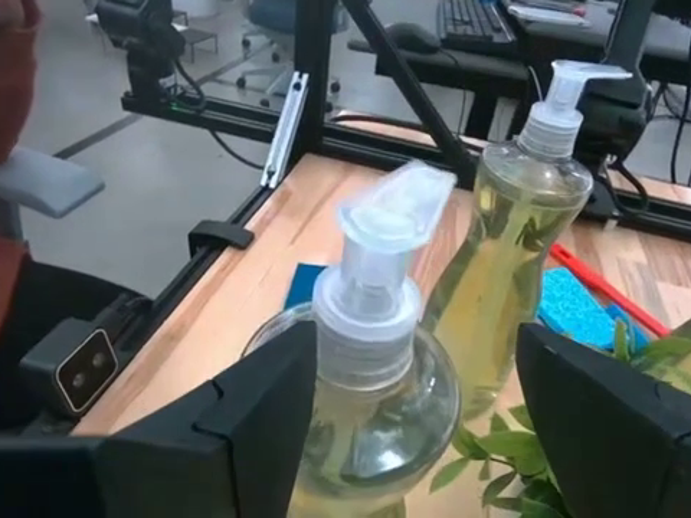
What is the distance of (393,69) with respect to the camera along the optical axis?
0.570 metres

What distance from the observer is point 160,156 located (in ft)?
8.007

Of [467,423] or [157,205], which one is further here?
[157,205]

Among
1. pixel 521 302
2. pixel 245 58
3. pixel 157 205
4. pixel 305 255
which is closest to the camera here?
pixel 521 302

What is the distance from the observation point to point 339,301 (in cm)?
11.4

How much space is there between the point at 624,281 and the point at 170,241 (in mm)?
1724

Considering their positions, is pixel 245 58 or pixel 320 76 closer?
pixel 320 76

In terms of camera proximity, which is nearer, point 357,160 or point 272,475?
point 272,475

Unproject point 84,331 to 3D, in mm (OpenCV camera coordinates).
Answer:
(-176, 49, 326)

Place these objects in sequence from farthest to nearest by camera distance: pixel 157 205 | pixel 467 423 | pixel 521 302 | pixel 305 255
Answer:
1. pixel 157 205
2. pixel 305 255
3. pixel 467 423
4. pixel 521 302

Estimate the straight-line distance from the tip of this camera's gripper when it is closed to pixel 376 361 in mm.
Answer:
15

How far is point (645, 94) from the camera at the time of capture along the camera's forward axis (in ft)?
1.673

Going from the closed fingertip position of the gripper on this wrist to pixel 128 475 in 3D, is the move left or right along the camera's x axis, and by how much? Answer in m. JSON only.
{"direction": "left", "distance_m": 0.035}

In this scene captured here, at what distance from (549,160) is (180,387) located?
0.294 metres

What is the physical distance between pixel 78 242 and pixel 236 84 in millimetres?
1861

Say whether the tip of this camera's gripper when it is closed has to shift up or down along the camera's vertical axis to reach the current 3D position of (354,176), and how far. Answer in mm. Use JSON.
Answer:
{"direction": "up", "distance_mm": 131}

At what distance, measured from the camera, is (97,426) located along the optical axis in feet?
1.061

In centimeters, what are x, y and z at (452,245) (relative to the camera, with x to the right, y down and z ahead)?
(12.3, -1.6, 53.1)

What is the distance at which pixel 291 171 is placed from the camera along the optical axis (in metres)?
0.630

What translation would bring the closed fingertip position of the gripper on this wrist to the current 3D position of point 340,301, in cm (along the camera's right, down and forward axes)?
(-1.8, -0.8, 0.6)

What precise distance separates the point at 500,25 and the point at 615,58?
1.944 feet

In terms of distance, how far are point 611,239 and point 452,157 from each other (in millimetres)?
226

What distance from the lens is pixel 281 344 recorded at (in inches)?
3.62

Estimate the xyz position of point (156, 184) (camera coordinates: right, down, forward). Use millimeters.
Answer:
(-870, -343, 2211)

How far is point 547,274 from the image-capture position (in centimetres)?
47.9

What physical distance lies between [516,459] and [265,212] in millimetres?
404

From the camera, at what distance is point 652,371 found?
225mm
